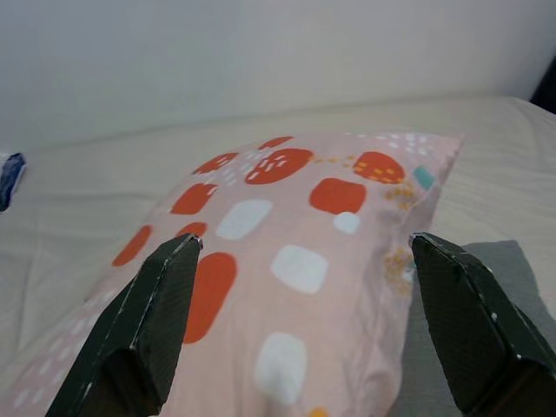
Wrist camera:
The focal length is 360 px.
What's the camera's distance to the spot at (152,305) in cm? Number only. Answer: 7.5
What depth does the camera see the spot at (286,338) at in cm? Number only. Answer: 23.4
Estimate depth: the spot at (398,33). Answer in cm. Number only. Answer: 91.1
